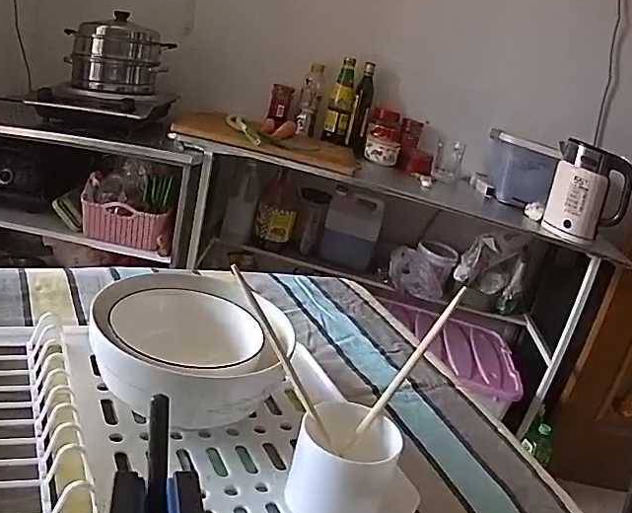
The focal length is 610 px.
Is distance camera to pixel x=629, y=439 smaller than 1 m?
No

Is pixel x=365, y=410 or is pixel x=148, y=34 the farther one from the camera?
Pixel x=148, y=34

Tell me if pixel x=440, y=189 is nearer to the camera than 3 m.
Yes

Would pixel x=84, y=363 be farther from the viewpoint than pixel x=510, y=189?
No

